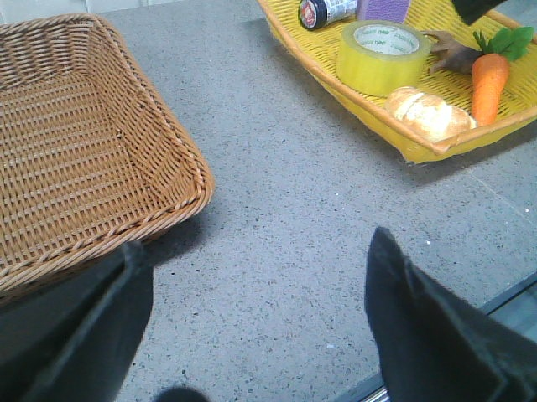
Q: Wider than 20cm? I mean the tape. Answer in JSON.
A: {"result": false}
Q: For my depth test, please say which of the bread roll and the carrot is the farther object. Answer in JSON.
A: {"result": "carrot"}
